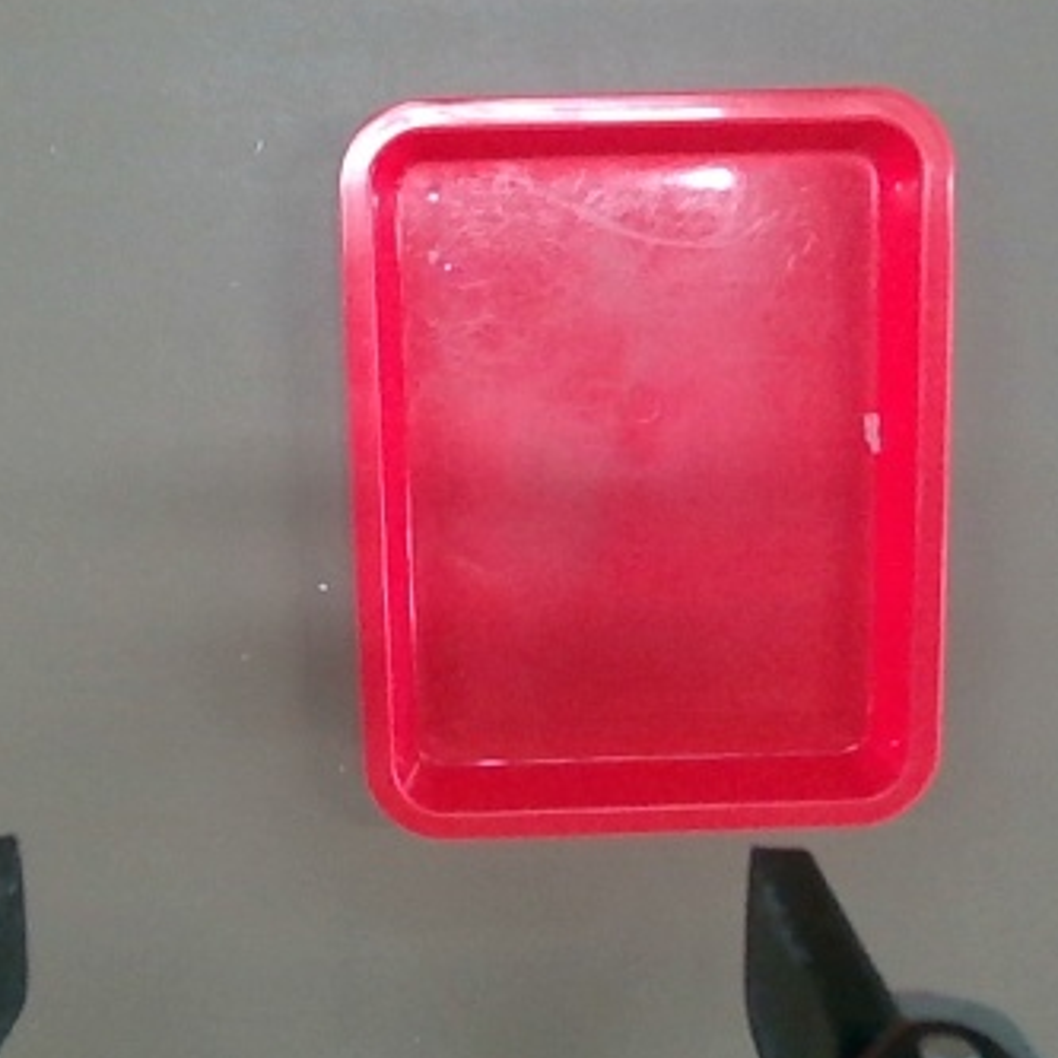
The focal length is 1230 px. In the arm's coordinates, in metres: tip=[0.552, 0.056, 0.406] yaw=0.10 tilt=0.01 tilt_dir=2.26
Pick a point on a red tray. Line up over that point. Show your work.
Red tray: pixel (649, 322)
Spot straight below the gripper: (452, 458)
Offset right in the picture: about 0.092 m
Offset up in the picture: about 0.063 m
Picture right, in the arm's axes = (cos(yaw), sin(yaw)) = (cos(0.10), sin(0.10)) = (0.995, 0.100)
Picture up, in the arm's axes = (-sin(yaw), cos(yaw)) = (-0.100, 0.995)
Move = offset right * picture right + offset up * picture up = 0.092 * (0.995, 0.100) + 0.063 * (-0.100, 0.995) = (0.085, 0.072) m
Target = tip + move = (0.552, 0.056) + (0.085, 0.072) = (0.637, 0.128) m
Length of the move = sqrt(0.085^2 + 0.072^2) = 0.111 m
Lined up before moving (within 0.02 m)? 0.111 >= 0.02, so no
